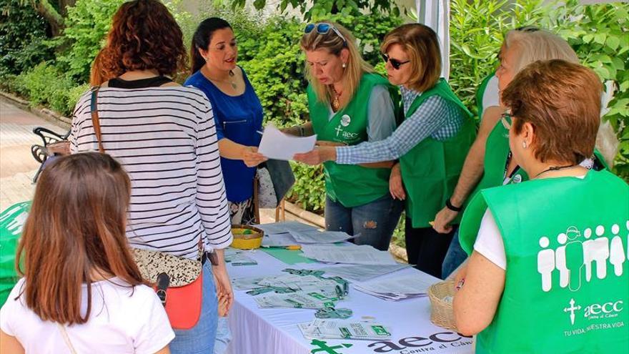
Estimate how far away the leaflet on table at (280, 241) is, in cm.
333.3
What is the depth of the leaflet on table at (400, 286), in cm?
269.9
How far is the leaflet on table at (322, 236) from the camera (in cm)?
339.8
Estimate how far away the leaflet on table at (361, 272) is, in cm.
291.0
